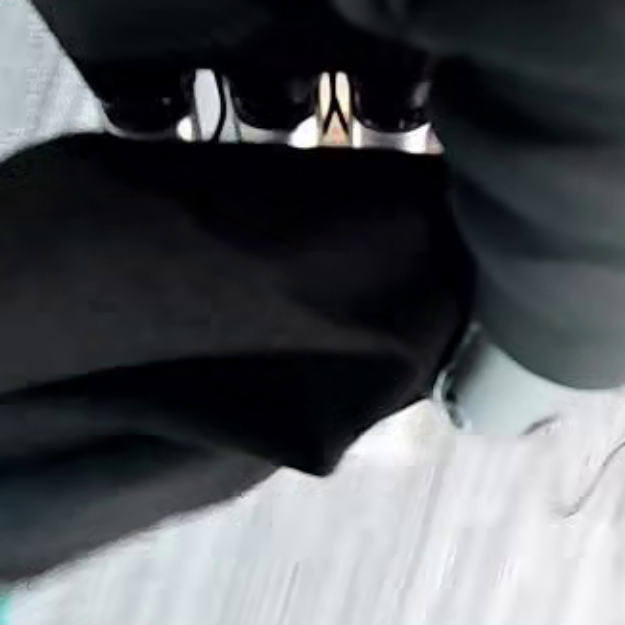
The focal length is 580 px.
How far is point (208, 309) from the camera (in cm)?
8.9
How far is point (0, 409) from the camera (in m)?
0.094
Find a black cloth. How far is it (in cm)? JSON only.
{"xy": [127, 328], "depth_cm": 8.9}
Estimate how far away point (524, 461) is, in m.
1.066
